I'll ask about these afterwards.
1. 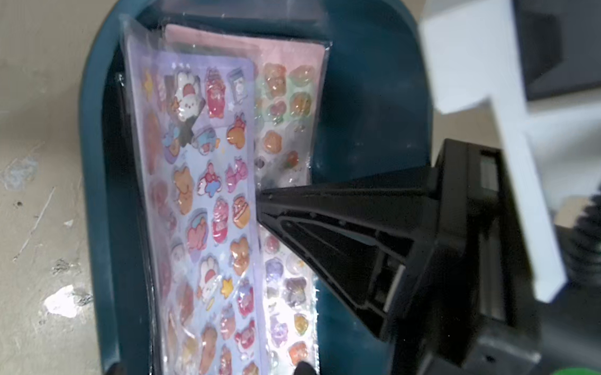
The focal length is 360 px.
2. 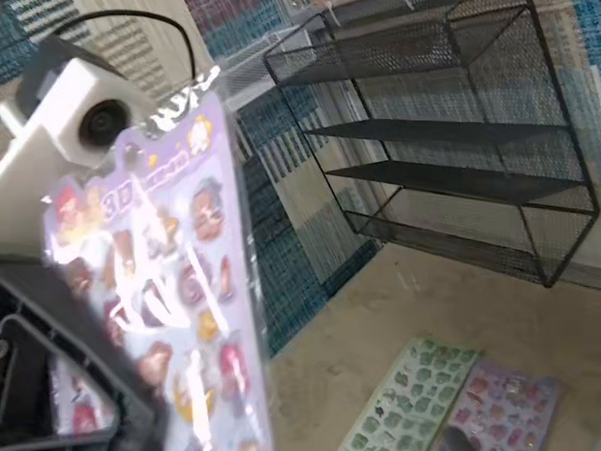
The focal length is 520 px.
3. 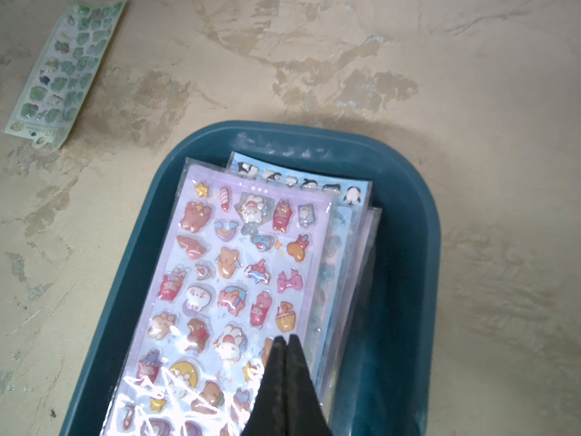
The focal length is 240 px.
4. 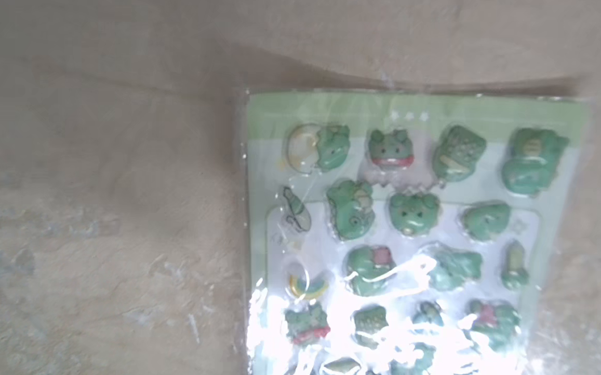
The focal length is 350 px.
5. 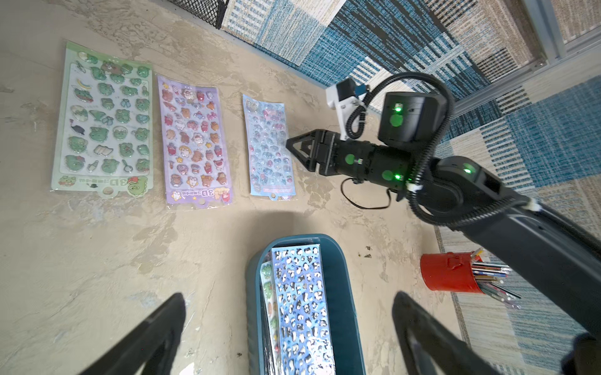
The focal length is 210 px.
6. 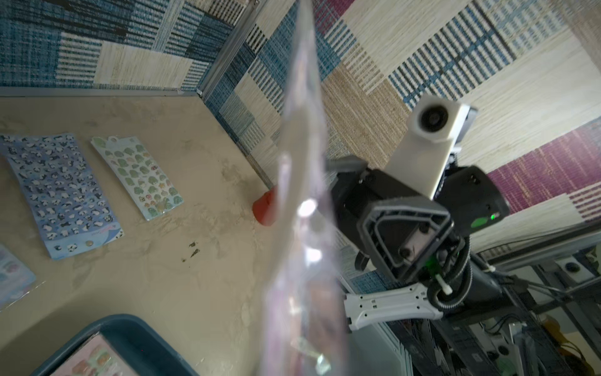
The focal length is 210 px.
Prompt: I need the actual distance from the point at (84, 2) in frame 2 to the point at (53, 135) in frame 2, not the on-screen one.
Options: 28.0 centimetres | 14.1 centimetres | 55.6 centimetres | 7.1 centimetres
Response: 55.6 centimetres

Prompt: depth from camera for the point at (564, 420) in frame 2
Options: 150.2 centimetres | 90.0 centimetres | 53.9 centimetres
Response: 53.9 centimetres

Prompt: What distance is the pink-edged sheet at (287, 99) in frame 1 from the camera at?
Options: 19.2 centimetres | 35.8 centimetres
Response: 19.2 centimetres

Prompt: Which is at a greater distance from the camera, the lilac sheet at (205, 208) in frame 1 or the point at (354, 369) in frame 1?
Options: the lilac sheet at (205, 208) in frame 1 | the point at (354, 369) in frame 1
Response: the point at (354, 369) in frame 1

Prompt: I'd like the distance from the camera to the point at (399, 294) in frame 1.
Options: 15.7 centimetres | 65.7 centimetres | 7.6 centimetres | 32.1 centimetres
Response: 15.7 centimetres

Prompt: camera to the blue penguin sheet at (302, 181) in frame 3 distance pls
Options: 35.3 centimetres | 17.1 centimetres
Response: 17.1 centimetres

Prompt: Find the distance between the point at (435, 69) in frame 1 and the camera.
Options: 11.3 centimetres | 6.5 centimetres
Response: 11.3 centimetres

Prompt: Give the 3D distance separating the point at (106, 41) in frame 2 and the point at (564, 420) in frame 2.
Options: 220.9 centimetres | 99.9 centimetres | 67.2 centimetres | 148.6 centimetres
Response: 67.2 centimetres

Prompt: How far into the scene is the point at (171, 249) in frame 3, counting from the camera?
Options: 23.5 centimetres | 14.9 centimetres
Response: 14.9 centimetres

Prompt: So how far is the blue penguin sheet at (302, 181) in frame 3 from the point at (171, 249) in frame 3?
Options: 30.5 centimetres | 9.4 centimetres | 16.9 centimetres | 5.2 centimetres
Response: 9.4 centimetres

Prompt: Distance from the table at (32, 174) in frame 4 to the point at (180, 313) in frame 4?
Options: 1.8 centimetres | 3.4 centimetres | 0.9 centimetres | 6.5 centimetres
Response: 6.5 centimetres

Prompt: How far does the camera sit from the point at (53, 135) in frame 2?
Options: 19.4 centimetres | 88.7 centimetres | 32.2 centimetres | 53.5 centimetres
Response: 19.4 centimetres

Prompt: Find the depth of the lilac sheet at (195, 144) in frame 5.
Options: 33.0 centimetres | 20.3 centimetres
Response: 33.0 centimetres

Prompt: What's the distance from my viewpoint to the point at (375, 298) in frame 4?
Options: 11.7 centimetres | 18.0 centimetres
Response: 11.7 centimetres

